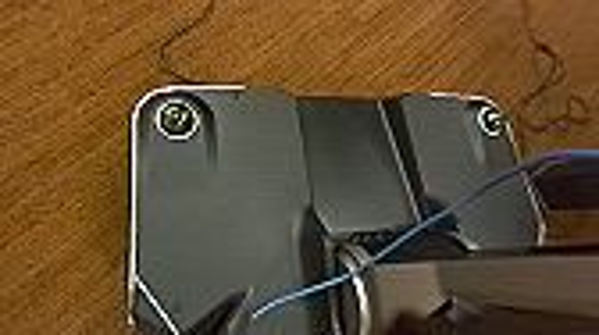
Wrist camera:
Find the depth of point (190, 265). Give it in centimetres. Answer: Approximately 39.1 cm
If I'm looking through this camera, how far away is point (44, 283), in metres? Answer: Approximately 0.606 m
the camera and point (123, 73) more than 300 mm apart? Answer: Yes
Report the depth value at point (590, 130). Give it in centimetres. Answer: Approximately 105.9 cm
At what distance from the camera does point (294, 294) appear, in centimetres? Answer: Approximately 37.8 cm
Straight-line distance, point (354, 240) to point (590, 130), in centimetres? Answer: Approximately 109.7 cm
